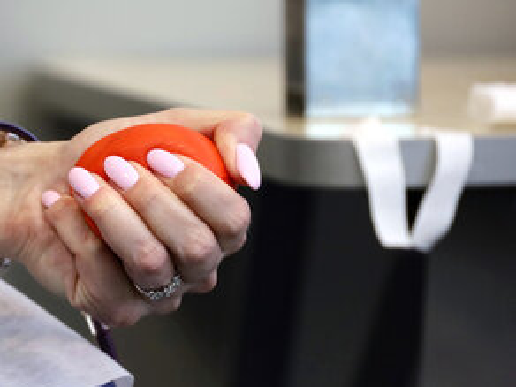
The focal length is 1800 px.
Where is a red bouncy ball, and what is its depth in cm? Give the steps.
Location: (151, 142)
Endpoints: (82, 154), (216, 147)
Size in pixels = √((216 - 82)² + (154 - 147)²) = 134 px
True size ≈ 6.0 cm
Distance = focal length × true size / size in pixels = 1800 × 6.0 / 134 = 80.6 cm
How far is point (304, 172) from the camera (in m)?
1.157
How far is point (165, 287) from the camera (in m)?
0.809
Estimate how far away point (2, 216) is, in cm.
87.7
